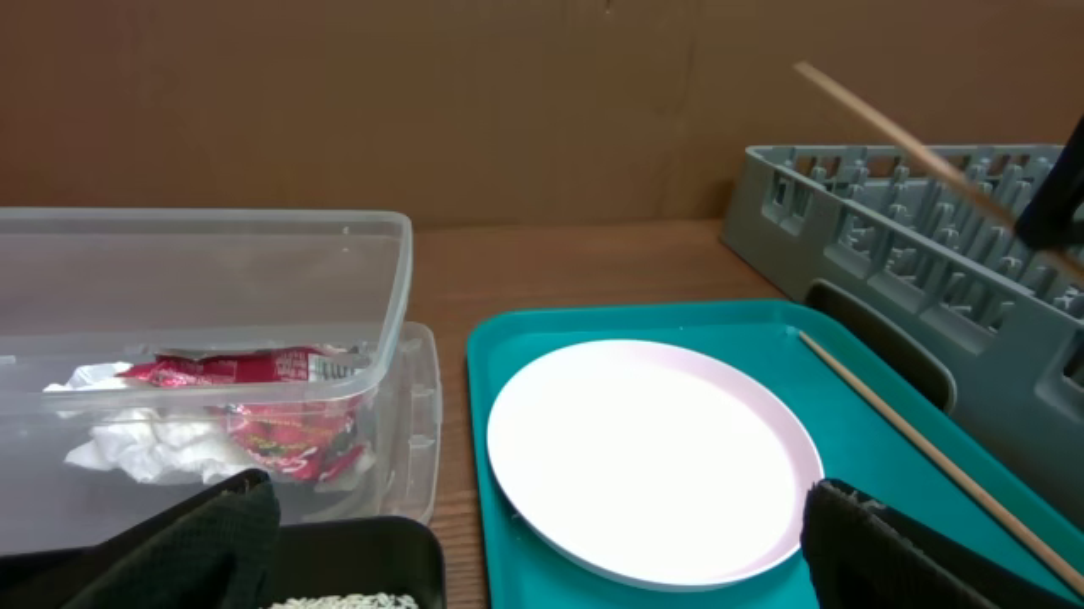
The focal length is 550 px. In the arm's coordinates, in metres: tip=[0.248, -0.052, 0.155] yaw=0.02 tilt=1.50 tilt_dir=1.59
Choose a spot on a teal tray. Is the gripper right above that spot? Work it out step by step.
Teal tray: pixel (742, 332)
Where the gripper would land: below the picture
Gap right in the picture ~ 0.174 m
Gap up in the picture ~ 0.316 m
Picture right, in the arm's axes = (cos(yaw), sin(yaw)) = (cos(0.02), sin(0.02)) = (1.000, 0.020)
Picture up, in the arm's axes = (-sin(yaw), cos(yaw)) = (-0.020, 1.000)
Move = gap right * picture right + gap up * picture up = 0.174 * (1.000, 0.020) + 0.316 * (-0.020, 1.000) = (0.168, 0.319) m
Target = tip + move = (0.248, -0.052) + (0.168, 0.319) = (0.416, 0.267) m
Length of the move = sqrt(0.168**2 + 0.319**2) = 0.361 m
Lined up (within 0.02 m)? 0.361 >= 0.02, so no
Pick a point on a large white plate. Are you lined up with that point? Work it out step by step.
Large white plate: pixel (656, 459)
Where the gripper would land: below the picture
Gap right in the picture ~ 0.077 m
Gap up in the picture ~ 0.167 m
Picture right, in the arm's axes = (cos(yaw), sin(yaw)) = (cos(0.02), sin(0.02)) = (1.000, 0.020)
Picture up, in the arm's axes = (-sin(yaw), cos(yaw)) = (-0.020, 1.000)
Move = gap right * picture right + gap up * picture up = 0.077 * (1.000, 0.020) + 0.167 * (-0.020, 1.000) = (0.074, 0.169) m
Target = tip + move = (0.248, -0.052) + (0.074, 0.169) = (0.322, 0.117) m
Length of the move = sqrt(0.074**2 + 0.169**2) = 0.184 m
Lined up (within 0.02 m)? 0.184 >= 0.02, so no
